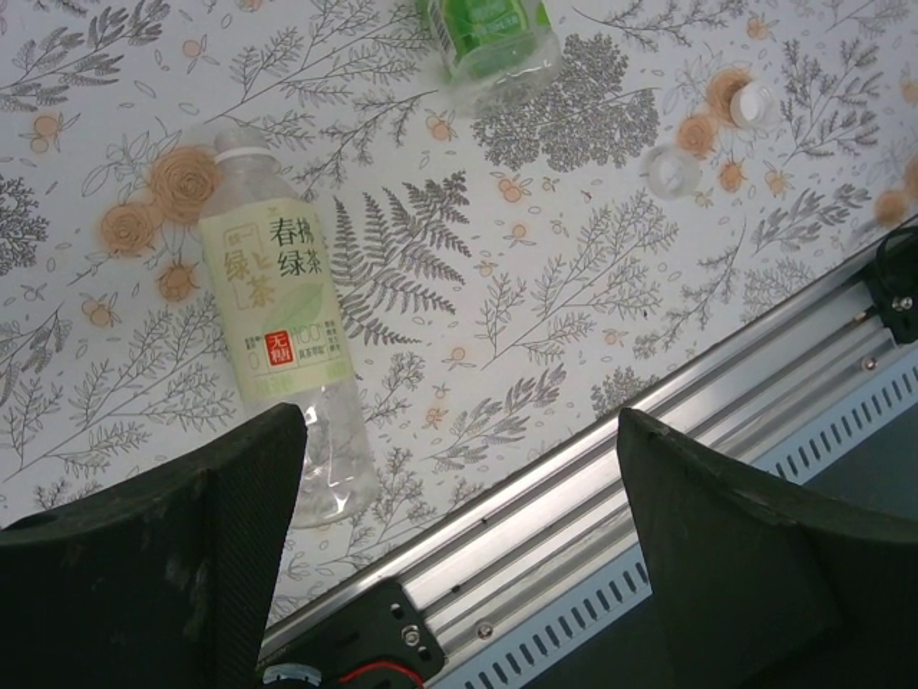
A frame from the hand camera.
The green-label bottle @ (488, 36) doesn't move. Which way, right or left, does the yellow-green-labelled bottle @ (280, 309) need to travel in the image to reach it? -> right
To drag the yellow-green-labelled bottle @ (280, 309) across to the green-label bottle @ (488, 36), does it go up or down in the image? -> up
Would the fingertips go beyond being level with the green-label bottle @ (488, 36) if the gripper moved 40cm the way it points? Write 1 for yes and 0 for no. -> 1
